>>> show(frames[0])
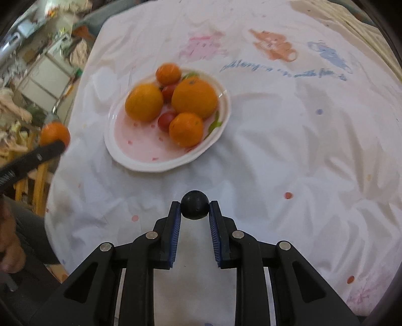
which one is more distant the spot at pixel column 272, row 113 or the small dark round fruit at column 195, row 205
The spot at pixel column 272, row 113.
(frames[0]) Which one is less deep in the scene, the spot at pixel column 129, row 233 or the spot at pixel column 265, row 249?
The spot at pixel column 265, row 249.
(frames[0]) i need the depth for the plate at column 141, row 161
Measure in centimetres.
~18.8 cm.
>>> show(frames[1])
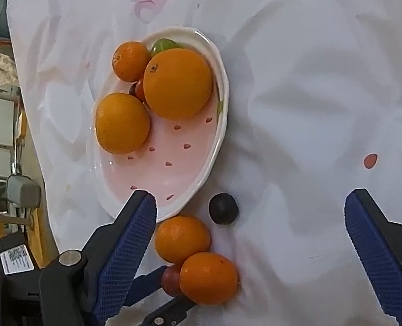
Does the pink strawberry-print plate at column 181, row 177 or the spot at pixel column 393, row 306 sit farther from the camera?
The pink strawberry-print plate at column 181, row 177.
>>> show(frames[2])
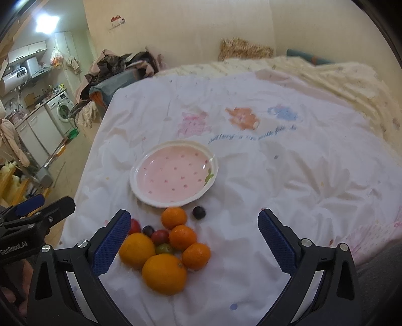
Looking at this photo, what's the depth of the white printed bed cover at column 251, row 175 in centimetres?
~30.5 cm.
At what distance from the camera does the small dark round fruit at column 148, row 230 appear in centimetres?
~25.1 cm.
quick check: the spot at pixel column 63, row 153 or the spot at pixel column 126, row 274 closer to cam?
The spot at pixel column 126, row 274.
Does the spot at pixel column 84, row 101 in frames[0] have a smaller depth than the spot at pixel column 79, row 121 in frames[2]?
Yep.
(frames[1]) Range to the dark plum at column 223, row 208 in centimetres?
~23.9 cm.
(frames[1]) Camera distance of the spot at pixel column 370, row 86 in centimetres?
~17.3 cm.
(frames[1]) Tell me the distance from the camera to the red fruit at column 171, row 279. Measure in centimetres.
~25.1 cm.
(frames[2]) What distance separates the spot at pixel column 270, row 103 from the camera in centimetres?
~50.5 cm.
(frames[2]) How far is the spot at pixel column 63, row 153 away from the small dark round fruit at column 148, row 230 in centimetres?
~241.0 cm.
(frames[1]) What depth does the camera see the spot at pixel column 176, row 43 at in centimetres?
~28.9 cm.
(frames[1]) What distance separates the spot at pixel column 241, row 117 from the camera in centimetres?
~23.7 cm.
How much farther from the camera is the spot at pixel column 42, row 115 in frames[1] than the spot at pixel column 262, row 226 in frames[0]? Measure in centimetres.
34.1 cm.
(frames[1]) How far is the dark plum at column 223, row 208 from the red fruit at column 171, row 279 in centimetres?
~7.8 cm.
